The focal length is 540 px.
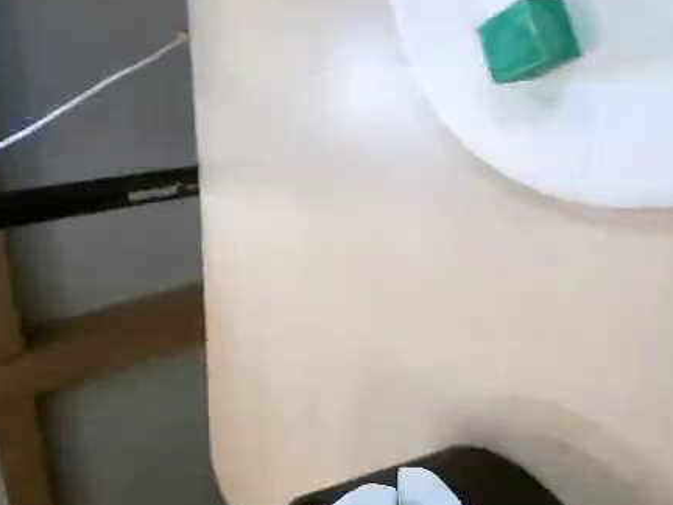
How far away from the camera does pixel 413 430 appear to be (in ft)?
0.940

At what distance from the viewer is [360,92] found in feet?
0.848

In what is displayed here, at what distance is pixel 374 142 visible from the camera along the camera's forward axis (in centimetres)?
26.0

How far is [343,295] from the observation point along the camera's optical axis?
29.9 centimetres

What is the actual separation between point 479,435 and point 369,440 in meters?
0.074

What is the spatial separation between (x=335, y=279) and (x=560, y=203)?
12.6 centimetres

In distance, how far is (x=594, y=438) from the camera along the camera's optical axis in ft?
0.724

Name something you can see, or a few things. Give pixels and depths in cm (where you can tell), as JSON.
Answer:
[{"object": "green cube", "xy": [530, 39]}, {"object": "dish", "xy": [651, 47], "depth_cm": 17.4}]

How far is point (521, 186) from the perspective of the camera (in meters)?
0.218

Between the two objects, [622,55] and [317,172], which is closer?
[622,55]

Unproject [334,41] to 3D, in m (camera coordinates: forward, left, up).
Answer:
(0.262, 0.001, 0.102)

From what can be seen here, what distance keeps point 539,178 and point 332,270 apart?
5.06 inches

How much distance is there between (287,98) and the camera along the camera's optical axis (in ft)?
0.962

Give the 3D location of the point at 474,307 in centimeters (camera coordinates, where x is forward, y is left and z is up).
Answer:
(24.4, -5.9, -2.4)

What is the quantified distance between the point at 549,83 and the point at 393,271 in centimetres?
10.9

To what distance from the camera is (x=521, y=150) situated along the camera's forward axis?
0.204m
